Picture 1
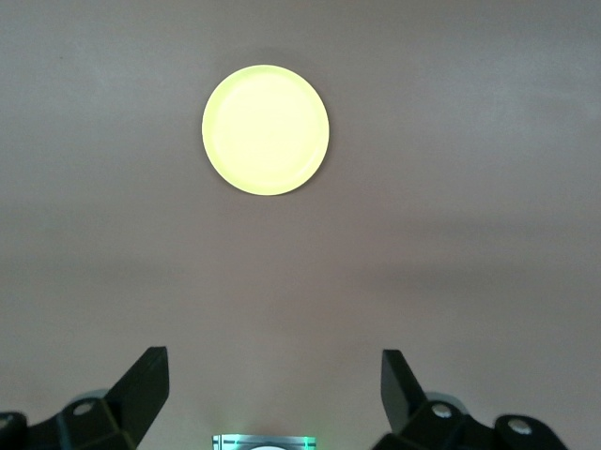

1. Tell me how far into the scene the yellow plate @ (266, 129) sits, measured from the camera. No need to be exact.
Approximately 54 cm.
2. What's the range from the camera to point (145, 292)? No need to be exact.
Approximately 61 cm.
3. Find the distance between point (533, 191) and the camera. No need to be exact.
Approximately 57 cm.
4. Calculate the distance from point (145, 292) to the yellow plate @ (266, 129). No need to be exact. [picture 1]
Approximately 34 cm.
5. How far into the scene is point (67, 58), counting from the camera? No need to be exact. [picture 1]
Approximately 52 cm.
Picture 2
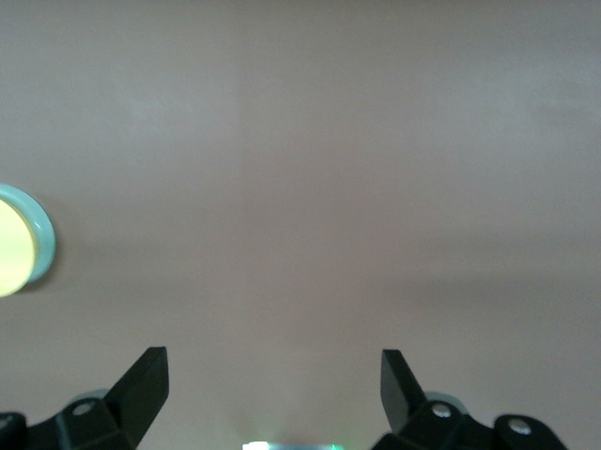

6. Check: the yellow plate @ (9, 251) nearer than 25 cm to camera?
No.
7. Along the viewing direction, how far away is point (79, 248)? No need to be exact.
Approximately 64 cm.
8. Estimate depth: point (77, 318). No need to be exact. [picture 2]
Approximately 66 cm.
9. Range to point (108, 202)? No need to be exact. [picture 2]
Approximately 62 cm.
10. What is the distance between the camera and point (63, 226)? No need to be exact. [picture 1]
Approximately 58 cm.
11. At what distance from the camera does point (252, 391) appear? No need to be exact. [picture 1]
Approximately 65 cm.
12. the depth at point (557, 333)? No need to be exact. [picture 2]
Approximately 62 cm.
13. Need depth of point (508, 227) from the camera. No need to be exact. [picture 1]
Approximately 58 cm.
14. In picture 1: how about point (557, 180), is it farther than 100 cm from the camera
No.
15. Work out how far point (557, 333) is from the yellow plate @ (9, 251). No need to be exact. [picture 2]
Approximately 95 cm.
